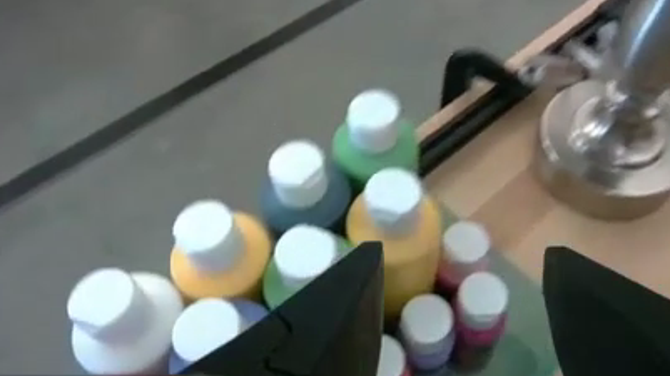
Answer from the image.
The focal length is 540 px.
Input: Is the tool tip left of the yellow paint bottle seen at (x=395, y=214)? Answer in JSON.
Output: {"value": false}
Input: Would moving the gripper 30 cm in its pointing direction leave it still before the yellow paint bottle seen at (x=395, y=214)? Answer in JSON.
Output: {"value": false}
